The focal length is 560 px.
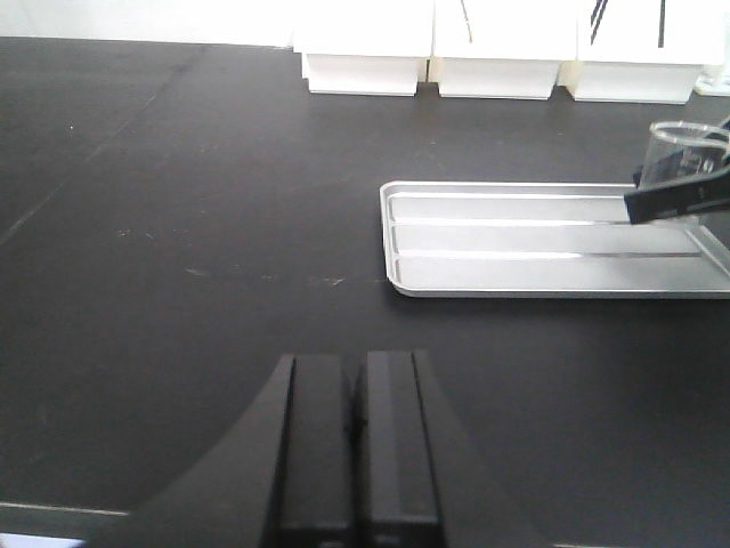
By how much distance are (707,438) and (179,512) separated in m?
0.289

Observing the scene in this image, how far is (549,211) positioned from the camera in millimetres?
448

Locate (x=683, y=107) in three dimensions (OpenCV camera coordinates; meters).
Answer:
(0.385, -0.165, 0.659)

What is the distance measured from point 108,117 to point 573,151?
19.15 inches

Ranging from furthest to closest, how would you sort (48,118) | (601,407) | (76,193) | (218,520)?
(48,118), (76,193), (601,407), (218,520)

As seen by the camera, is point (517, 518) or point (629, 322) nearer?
point (517, 518)

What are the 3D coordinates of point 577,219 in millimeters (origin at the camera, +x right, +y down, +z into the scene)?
(175, -23, 438)

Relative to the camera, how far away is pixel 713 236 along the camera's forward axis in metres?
0.425

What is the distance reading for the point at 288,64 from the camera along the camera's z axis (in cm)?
78.5

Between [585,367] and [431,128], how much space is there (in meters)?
0.345

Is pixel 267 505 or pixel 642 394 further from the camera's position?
pixel 642 394

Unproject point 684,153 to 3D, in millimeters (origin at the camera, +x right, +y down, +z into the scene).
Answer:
(195, -56, 332)

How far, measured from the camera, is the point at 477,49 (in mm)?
623

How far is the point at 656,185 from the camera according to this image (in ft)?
1.134

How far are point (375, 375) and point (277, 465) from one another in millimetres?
33

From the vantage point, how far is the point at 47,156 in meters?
0.528

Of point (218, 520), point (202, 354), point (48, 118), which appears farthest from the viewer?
point (48, 118)

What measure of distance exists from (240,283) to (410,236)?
0.129m

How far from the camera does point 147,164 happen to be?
1.690 ft

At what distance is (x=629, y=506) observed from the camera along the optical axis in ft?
0.808

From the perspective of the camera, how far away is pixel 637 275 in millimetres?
381

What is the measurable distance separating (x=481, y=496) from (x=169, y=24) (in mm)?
914

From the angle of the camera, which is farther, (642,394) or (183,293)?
(183,293)
